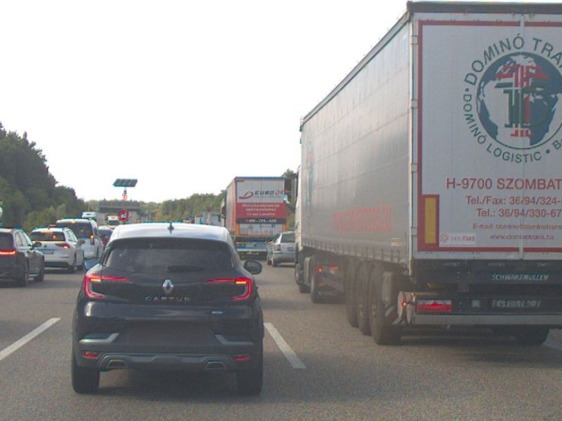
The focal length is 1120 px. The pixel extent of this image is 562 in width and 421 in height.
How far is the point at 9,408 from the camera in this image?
9.49 meters

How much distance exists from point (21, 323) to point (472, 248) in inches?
325

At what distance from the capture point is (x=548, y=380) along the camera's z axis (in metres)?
11.9

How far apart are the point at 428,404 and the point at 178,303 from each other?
7.95ft

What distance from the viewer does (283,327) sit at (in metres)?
17.6

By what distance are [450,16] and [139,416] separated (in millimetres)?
5891

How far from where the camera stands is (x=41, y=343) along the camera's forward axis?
14.7m

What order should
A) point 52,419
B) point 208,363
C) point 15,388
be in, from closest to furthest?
point 52,419 < point 208,363 < point 15,388

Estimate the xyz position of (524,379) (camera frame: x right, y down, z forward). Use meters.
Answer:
(2.57, 1.71, 11.90)

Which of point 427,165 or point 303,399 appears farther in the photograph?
point 427,165

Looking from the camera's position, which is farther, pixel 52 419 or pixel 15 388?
pixel 15 388

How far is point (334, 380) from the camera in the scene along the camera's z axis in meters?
11.6

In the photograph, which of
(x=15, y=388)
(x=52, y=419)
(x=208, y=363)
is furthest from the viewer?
(x=15, y=388)

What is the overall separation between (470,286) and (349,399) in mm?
4947

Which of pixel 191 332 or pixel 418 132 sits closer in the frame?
pixel 191 332

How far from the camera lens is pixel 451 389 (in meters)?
11.2

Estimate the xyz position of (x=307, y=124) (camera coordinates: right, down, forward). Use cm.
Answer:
(60, -189, 2570)

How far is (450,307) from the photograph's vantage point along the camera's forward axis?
1258cm

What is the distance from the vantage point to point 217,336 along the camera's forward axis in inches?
388

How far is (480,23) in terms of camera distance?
12697 mm

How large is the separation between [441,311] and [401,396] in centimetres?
266

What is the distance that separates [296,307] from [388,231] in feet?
31.9

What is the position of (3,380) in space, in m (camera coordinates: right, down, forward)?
(-2.81, 1.64, 11.23)
